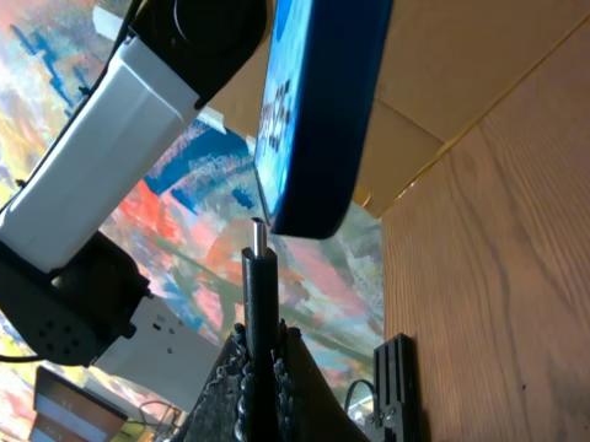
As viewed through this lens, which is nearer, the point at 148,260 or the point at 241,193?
the point at 241,193

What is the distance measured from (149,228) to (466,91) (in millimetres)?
820

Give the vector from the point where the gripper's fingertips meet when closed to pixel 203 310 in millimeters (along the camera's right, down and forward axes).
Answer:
(-284, 251, 1163)

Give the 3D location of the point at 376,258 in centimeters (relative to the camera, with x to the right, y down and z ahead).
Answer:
(19.6, 9.1, 100.2)

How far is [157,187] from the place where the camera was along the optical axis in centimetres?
97.7

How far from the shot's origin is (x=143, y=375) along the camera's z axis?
32.2cm

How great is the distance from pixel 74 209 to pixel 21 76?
81.5 centimetres

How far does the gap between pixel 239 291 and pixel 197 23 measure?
40.24 inches

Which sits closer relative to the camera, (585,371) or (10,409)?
(585,371)

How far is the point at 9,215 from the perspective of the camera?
261mm

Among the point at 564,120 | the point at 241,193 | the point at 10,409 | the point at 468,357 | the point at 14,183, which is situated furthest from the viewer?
the point at 10,409

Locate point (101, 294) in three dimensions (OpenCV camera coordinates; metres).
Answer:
(-0.161, 0.061, 0.317)

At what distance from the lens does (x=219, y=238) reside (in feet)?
3.455

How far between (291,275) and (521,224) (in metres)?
0.657

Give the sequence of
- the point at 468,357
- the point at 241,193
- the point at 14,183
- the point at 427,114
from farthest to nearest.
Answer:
1. the point at 14,183
2. the point at 241,193
3. the point at 427,114
4. the point at 468,357

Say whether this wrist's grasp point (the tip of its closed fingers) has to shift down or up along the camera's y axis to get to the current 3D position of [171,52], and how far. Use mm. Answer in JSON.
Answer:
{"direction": "up", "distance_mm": 127}

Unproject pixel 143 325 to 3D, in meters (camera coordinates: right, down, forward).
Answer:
(-0.132, 0.092, 0.335)

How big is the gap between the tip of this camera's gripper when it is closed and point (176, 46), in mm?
183

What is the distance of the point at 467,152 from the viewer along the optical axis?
713mm

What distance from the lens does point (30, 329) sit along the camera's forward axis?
0.907 feet

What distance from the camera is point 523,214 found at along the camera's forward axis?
0.525 m

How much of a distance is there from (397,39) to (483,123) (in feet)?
0.679

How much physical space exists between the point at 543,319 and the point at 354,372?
94.8 centimetres

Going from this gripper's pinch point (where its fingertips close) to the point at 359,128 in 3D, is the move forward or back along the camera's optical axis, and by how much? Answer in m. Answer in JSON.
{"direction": "back", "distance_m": 0.050}

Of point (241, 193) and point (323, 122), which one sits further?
point (241, 193)

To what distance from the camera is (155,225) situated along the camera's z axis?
106.2cm

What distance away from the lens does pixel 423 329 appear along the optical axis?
575 millimetres
